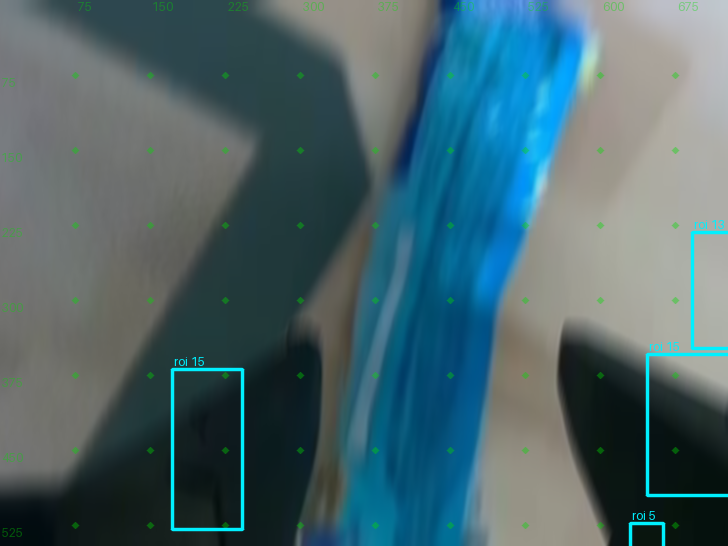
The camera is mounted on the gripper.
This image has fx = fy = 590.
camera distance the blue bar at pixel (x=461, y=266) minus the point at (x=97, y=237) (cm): -2.4
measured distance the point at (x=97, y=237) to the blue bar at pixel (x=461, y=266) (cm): 7.9
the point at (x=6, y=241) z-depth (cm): 13.0
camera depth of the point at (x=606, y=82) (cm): 13.3
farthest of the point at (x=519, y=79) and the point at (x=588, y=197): point at (x=588, y=197)
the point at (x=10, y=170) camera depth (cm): 12.9
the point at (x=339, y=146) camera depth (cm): 13.1
